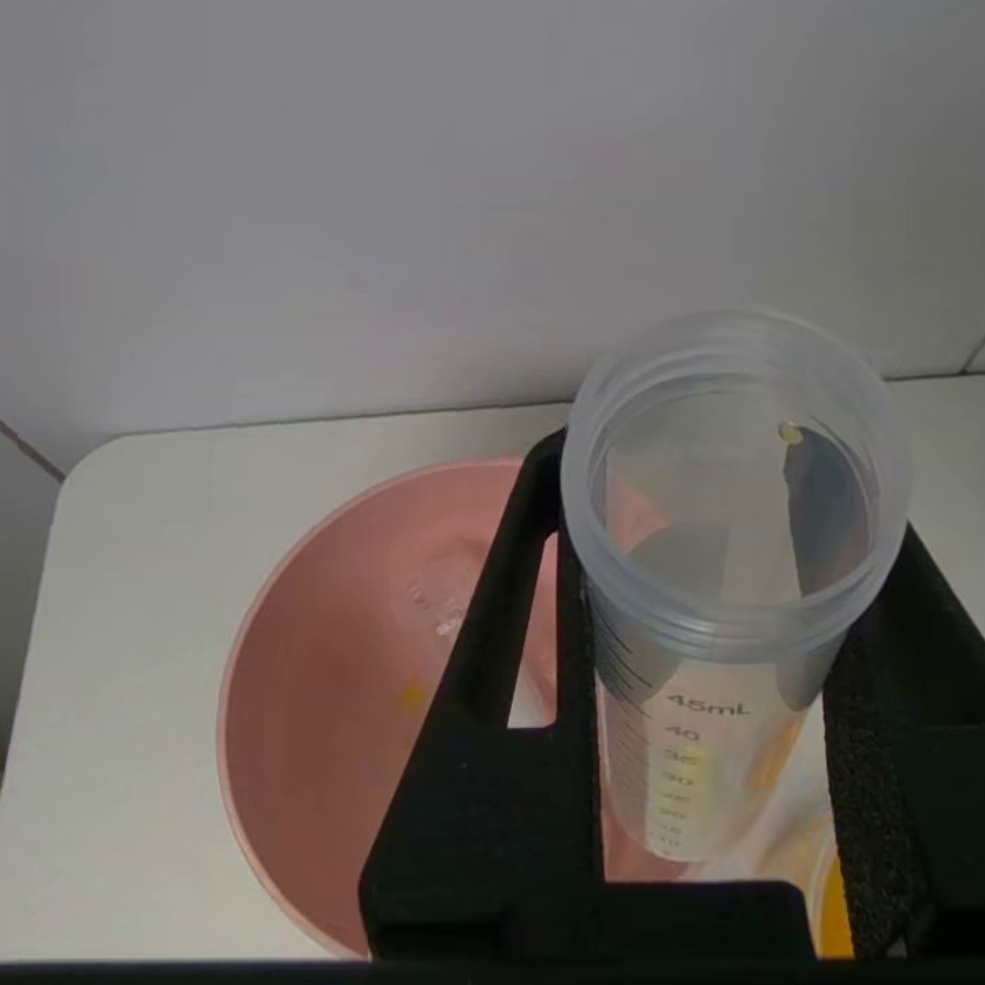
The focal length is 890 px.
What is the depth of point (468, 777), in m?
0.073
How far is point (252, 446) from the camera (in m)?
0.362
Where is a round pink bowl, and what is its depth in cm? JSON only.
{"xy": [353, 617], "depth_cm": 29.4}
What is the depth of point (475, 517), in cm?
30.2
